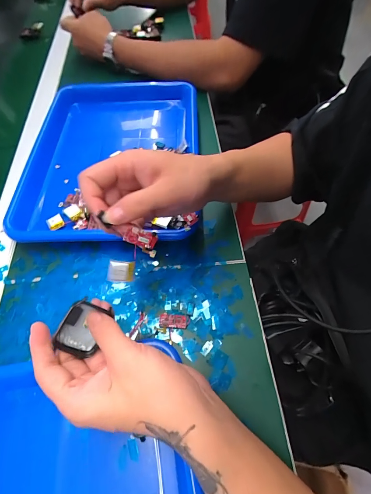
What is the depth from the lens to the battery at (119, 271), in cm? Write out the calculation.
Edge pixels: (107, 272), (134, 272)
Real size across the line of sight ~ 2.4 cm
Size in the image = 134 - 107 = 27 px
Focal length ~ 280 px
Distance from the camera = focal length * real size / size in the image = 280 * 2.4 / 27 = 24.9 cm
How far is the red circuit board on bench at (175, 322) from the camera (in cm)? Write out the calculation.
Edge pixels: (158, 320), (189, 322)
Real size across the line of sight ~ 3.4 cm
Size in the image = sqrt((189 - 158)**2 + (322 - 320)**2) = 31 px
Distance from the camera = focal length * real size / size in the image = 280 * 3.4 / 31 = 30.7 cm
